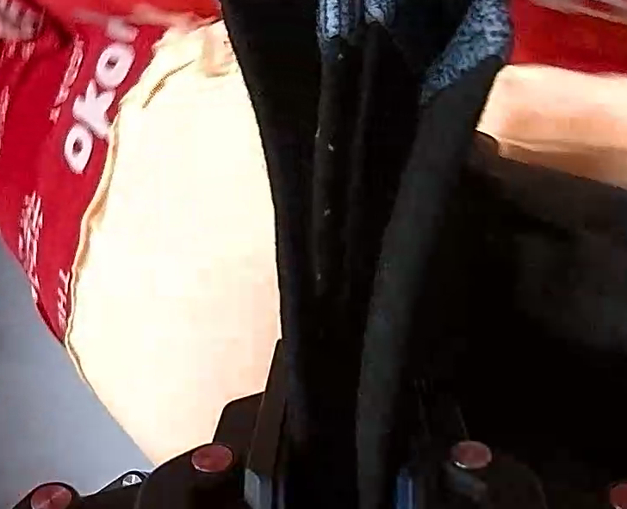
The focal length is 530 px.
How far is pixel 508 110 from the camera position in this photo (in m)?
0.327

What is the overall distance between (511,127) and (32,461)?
2503 mm

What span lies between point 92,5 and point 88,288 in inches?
14.61

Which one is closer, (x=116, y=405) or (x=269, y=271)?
(x=269, y=271)

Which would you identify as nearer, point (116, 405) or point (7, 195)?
point (116, 405)

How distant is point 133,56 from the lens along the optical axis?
670 mm

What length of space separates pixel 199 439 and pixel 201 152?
0.282m

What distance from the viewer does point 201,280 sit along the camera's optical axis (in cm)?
49.9

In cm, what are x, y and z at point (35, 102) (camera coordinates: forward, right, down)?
(97.2, -58.1, -30.3)

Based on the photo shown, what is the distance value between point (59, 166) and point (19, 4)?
391mm

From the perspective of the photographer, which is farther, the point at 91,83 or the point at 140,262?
the point at 91,83

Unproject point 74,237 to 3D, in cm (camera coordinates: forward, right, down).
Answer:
(71.0, -34.1, -2.0)

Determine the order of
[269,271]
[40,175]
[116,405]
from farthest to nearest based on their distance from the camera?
[40,175] → [116,405] → [269,271]

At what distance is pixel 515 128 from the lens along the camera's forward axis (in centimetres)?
32.5

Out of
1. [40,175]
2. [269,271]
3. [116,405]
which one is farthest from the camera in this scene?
[40,175]

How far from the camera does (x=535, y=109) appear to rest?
312 mm

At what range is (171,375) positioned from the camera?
52.0cm

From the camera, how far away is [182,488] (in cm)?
7.0

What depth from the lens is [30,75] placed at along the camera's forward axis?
3.344 feet

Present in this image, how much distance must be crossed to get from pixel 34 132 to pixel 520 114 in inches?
37.13

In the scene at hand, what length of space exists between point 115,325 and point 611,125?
1.805 ft

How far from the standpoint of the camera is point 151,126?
592mm

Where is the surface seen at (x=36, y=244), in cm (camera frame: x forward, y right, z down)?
(83.7, -47.9, -1.1)
